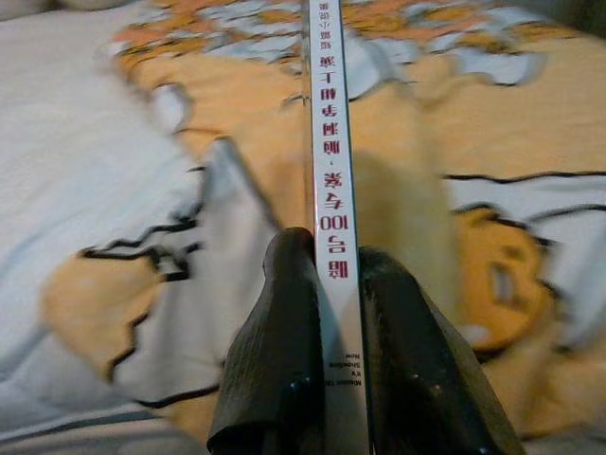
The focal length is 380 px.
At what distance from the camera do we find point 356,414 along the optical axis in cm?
6.8

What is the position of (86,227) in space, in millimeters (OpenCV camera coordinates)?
(-183, 2, 326)

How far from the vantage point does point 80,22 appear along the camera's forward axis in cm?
94.1

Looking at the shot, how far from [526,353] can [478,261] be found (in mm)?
65

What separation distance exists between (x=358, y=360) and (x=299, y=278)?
1.9 centimetres

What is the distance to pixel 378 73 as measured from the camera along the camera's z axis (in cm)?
35.7

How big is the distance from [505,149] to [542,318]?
0.161 meters

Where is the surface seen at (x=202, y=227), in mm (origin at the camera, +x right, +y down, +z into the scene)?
(-73, 1, 278)

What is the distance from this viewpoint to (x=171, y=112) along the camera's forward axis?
43.6cm

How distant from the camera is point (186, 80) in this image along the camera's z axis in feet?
1.503

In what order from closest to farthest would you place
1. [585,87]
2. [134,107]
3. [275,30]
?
[585,87] < [134,107] < [275,30]

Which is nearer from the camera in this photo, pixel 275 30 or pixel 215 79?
pixel 215 79

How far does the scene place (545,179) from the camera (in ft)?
1.020

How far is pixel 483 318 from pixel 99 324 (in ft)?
0.841

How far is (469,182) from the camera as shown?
313mm

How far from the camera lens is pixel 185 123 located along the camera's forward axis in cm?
41.2

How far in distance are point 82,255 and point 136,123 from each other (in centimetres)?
24.2

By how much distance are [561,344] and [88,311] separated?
1.039ft

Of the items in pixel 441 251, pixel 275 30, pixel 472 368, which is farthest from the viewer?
pixel 275 30

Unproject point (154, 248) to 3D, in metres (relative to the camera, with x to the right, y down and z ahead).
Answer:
(-0.106, 0.017, 0.276)

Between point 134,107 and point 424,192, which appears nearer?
point 424,192

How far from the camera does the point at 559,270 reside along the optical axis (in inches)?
10.27

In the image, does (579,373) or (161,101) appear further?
(161,101)
